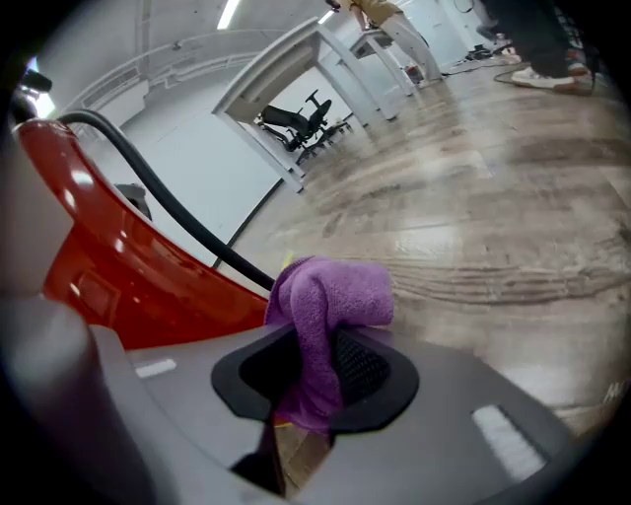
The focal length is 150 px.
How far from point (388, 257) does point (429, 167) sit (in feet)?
0.735

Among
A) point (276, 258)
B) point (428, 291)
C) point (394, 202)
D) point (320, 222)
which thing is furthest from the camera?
point (276, 258)

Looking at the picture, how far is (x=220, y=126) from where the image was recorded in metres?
1.855

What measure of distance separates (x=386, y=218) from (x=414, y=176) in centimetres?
12.3

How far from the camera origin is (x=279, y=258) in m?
0.491

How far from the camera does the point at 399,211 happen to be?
235 mm

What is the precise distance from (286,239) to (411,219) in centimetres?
43.8

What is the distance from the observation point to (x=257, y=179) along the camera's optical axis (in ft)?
7.738

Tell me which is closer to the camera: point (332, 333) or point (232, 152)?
point (332, 333)

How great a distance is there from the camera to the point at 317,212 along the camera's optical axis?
19.43 inches

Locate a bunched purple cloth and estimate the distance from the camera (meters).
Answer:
[330,295], 0.088 meters

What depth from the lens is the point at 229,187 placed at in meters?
2.064

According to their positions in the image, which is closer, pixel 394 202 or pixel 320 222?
pixel 394 202

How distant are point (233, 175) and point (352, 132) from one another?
6.412 ft

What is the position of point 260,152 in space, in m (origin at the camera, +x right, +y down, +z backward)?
(-0.350, -0.581, -0.752)

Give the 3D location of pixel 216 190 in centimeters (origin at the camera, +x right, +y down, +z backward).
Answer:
(-160.3, -92.6, -193.9)

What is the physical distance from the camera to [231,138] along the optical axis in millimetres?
2003

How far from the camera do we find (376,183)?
1.120ft
